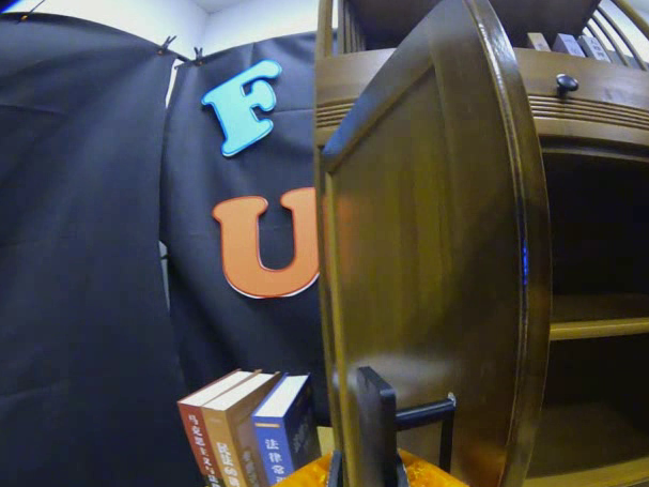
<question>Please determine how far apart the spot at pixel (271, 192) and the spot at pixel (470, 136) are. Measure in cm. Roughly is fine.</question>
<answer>around 74 cm</answer>
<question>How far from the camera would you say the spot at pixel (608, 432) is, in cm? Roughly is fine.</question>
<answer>around 35 cm</answer>
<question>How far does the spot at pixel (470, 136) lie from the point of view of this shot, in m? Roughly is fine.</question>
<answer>around 0.12 m</answer>
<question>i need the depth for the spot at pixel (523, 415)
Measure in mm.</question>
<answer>around 91 mm</answer>
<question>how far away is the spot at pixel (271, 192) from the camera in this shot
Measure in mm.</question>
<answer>around 833 mm</answer>
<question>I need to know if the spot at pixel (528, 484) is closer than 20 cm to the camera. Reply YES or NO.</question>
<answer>NO</answer>
